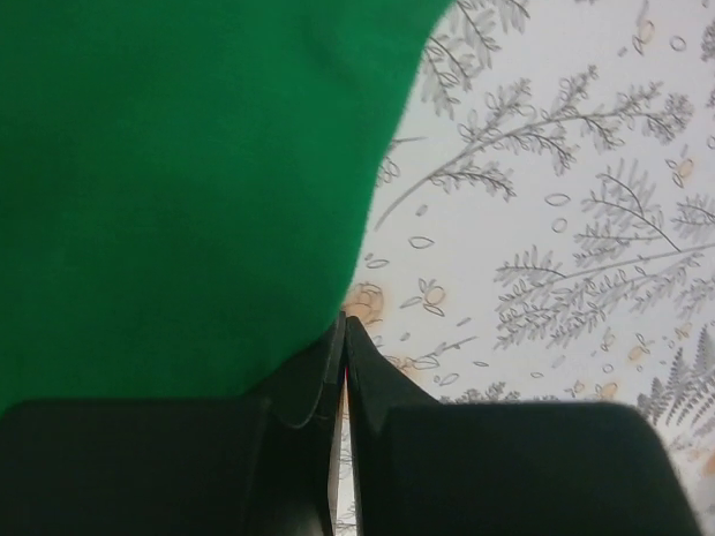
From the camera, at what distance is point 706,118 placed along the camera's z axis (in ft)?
0.573

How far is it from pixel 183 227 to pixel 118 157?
21 millimetres

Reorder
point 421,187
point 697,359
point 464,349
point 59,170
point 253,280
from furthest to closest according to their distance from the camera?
1. point 697,359
2. point 464,349
3. point 421,187
4. point 253,280
5. point 59,170

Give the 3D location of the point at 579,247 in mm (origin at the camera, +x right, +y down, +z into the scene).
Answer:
(87, -8, 179)

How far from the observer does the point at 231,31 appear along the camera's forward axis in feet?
0.314

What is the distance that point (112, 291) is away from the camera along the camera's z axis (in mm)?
108

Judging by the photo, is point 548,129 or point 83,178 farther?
point 548,129

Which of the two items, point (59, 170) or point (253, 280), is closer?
point (59, 170)

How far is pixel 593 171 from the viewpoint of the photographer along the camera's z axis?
0.165 m

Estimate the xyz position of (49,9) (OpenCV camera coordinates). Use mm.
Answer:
(-58, -49, 83)

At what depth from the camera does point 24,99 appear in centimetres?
8.8

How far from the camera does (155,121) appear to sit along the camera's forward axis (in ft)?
0.319

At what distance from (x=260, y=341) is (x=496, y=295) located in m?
0.094

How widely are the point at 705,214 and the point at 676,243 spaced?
17 mm

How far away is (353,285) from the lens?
0.483ft

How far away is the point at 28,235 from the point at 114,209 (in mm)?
19

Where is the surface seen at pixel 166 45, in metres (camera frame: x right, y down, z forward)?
(-0.040, -0.046, 0.092)

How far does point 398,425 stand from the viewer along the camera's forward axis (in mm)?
32

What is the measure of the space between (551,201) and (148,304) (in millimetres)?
137

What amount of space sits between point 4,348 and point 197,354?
45mm

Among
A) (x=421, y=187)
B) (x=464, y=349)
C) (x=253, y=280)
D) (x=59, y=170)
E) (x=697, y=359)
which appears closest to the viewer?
(x=59, y=170)

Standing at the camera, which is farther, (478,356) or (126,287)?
(478,356)

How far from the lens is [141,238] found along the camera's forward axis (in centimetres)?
10.5
